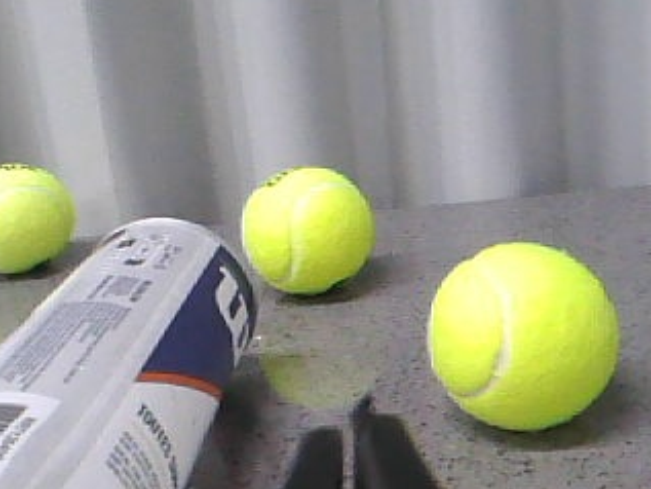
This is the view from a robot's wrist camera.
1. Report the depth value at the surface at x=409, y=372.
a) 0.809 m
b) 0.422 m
b
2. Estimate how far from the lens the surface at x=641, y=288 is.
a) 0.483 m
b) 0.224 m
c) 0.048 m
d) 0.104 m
a
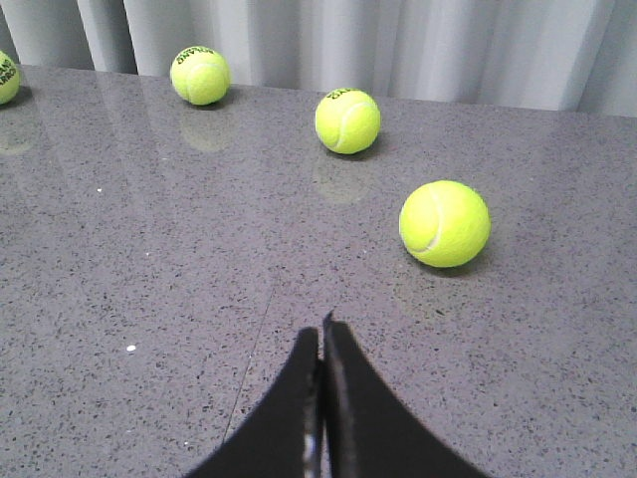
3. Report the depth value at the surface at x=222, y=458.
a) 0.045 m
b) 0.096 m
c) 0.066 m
c
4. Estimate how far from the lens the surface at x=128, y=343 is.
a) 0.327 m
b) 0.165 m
a
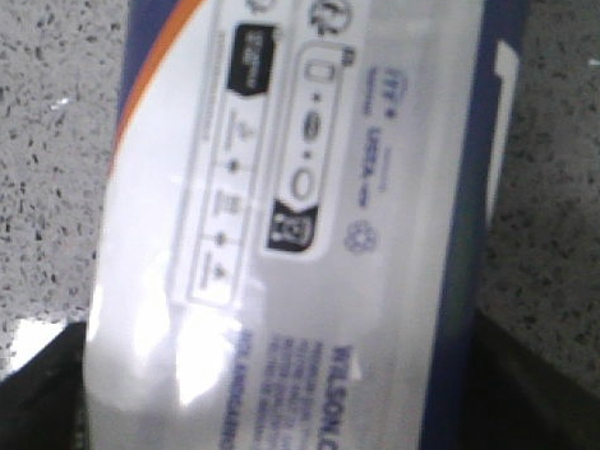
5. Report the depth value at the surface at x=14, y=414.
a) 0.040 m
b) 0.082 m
b
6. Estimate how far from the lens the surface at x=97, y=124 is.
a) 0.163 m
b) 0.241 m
a
